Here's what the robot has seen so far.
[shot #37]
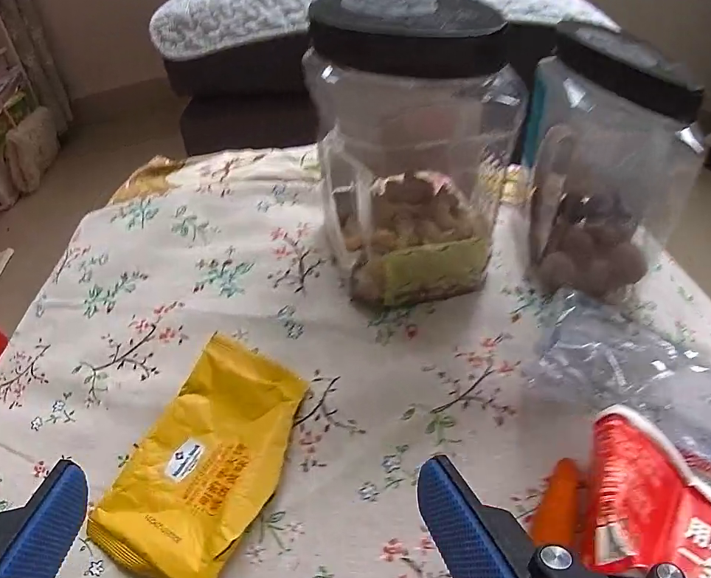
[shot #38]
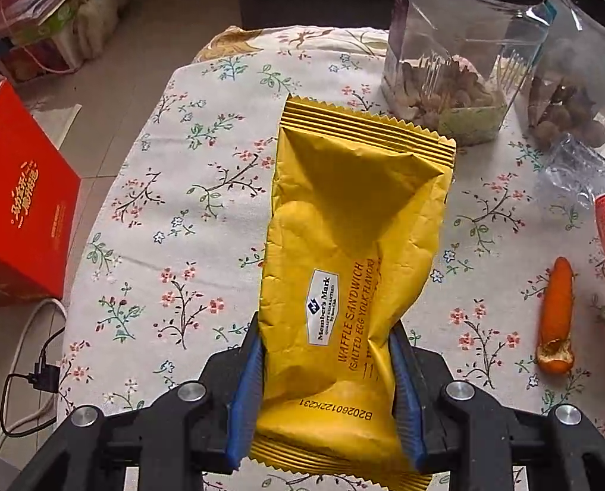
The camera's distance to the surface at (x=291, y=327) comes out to 4.1 inches.
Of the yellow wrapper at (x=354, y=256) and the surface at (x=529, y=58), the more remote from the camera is the surface at (x=529, y=58).
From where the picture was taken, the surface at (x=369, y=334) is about 4.1 inches away.
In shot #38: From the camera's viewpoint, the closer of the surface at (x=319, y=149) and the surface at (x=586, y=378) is the surface at (x=319, y=149).
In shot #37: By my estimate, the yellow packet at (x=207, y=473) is 7.7 inches from the camera.
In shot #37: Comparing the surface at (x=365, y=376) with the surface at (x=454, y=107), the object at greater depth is the surface at (x=365, y=376).
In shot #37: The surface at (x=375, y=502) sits 7.8 inches from the camera.
